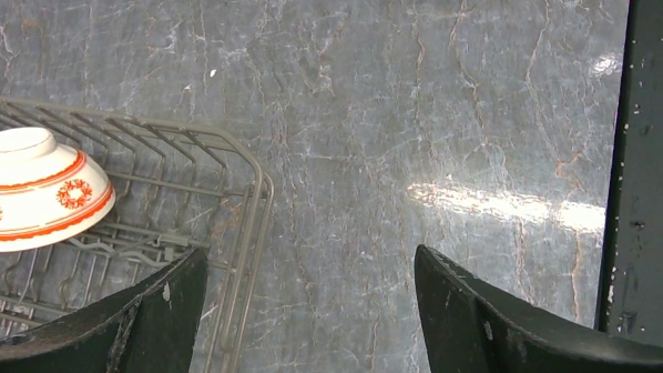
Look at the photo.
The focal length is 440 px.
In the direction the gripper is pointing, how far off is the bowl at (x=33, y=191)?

117 millimeters.

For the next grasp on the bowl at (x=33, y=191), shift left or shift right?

Left.

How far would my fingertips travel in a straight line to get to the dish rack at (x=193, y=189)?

251 millimeters.

